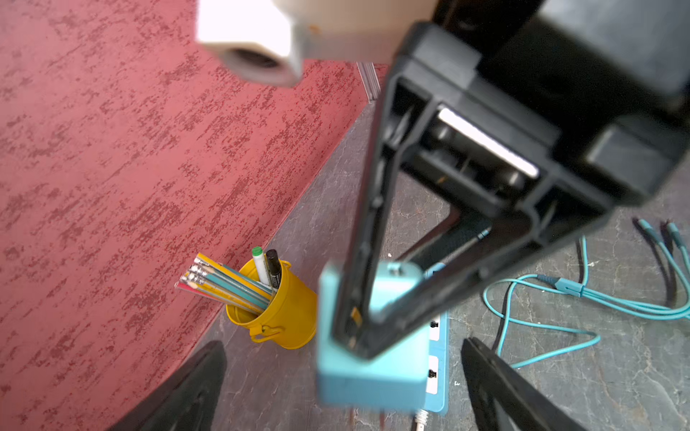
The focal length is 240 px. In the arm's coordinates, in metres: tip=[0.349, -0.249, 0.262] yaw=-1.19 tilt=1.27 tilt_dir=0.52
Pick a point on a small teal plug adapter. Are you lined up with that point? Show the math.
Small teal plug adapter: pixel (369, 380)
Going straight down, the gripper lands at: (342, 350)
Error right in the image ≈ 0.012 m
Error up in the image ≈ -0.011 m
Image right, in the arm's axes = (cos(yaw), sin(yaw)) = (cos(-1.19), sin(-1.19)) = (0.372, -0.928)
Image up, in the arm's axes = (-sin(yaw), cos(yaw)) = (0.928, 0.372)
Move = error right × image right + error up × image up = 0.012 × (0.372, -0.928) + (-0.011) × (0.928, 0.372) = (-0.006, -0.015) m
Target = tip + move = (0.349, -0.249) + (-0.006, -0.015) = (0.343, -0.264) m
Length of the move = √((-0.006)² + (-0.015)²) = 0.016 m
Lined up (within 0.02 m)? 0.016 < 0.02, so yes
